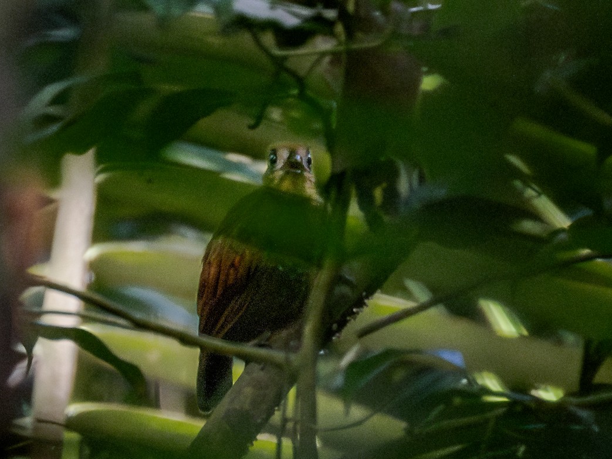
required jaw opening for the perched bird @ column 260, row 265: 10 cm
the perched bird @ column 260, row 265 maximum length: 24 cm
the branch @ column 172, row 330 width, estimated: 1 cm
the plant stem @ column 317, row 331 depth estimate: 86 cm
